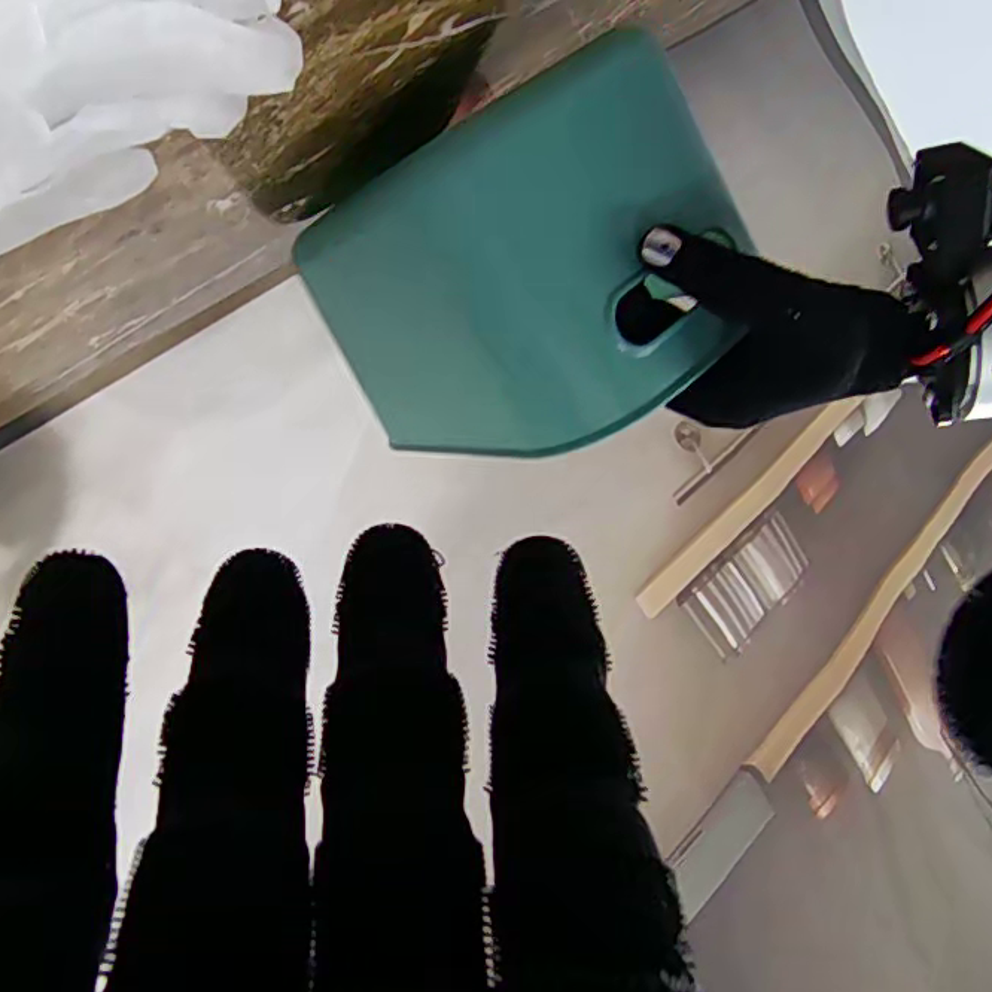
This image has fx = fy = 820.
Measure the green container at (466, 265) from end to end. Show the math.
Real size ≈ 20.3 cm
Edges: (353, 370), (719, 175)
Apparent size = √((719 − 353)² + (370 − 175)²) = 415 px
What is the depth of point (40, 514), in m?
0.582
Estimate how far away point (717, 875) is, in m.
0.770
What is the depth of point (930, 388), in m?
0.366
